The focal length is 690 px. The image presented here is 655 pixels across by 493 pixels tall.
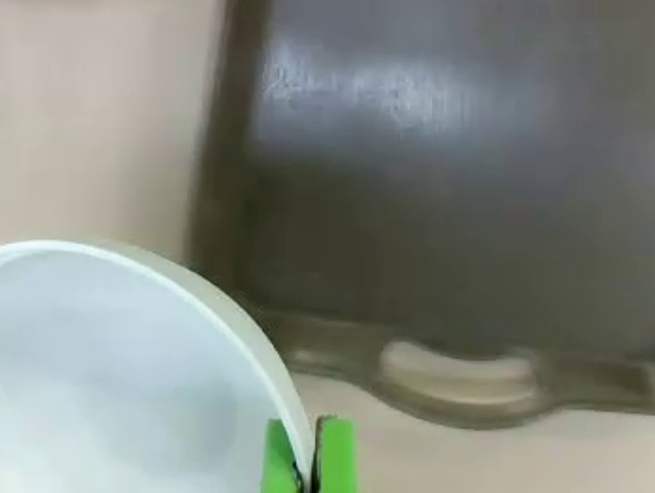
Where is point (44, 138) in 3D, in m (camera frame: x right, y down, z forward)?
(-0.138, -0.054, 0.314)

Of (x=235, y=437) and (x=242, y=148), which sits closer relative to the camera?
(x=235, y=437)

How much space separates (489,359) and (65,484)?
236 millimetres

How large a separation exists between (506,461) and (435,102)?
0.206m

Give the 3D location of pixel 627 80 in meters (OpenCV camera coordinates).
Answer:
(0.148, -0.083, 0.311)

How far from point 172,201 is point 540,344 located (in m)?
0.203

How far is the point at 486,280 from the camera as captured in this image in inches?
13.26

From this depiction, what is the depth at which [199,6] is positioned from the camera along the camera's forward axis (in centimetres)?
30.1

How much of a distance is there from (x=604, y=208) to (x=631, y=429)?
139 millimetres

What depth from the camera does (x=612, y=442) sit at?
0.371 meters

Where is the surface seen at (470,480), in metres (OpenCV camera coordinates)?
(0.084, 0.134, 0.374)

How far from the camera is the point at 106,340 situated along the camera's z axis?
16.1 centimetres

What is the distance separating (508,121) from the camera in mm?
315

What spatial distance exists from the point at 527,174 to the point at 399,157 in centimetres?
6.4

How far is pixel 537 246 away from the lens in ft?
1.091

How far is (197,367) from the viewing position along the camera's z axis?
0.158 m

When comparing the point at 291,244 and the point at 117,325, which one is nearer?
the point at 117,325

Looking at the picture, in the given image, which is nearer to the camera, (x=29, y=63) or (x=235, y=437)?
(x=235, y=437)

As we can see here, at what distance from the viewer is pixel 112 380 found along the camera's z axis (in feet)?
0.542

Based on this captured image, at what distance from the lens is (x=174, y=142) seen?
318 mm

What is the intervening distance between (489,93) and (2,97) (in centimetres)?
23.6
